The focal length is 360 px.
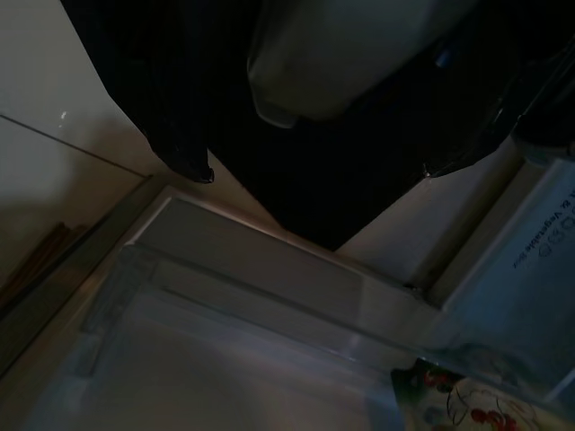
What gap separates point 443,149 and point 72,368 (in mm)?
217

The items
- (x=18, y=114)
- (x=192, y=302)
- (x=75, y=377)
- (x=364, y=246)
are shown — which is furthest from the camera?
(x=364, y=246)

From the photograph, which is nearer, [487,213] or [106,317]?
[106,317]

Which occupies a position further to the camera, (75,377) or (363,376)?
(363,376)

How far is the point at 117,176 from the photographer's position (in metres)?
0.59

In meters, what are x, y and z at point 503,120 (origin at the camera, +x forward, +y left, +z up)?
(0.081, -0.049, 0.023)

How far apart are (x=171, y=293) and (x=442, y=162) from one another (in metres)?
0.27

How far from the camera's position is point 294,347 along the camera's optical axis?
0.34 meters

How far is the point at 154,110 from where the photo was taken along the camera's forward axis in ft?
0.27

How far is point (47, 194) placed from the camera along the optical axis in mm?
593

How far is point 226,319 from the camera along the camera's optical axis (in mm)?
327

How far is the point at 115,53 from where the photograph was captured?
7.0cm

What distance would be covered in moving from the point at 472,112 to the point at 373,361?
32.0 centimetres

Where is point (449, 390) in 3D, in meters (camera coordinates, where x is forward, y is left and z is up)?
(0.320, -0.146, -0.150)

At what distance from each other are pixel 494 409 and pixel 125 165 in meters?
0.58

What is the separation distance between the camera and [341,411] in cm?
32.1

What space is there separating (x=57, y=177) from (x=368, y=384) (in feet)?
1.84

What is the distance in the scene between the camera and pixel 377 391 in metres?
0.36

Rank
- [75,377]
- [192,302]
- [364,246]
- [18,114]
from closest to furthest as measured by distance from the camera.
[75,377] → [192,302] → [18,114] → [364,246]

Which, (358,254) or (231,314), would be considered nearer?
(231,314)

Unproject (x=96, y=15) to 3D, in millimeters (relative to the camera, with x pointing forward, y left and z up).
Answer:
(67, 36, 39)

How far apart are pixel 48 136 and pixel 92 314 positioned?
0.47 meters

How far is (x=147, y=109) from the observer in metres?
0.08
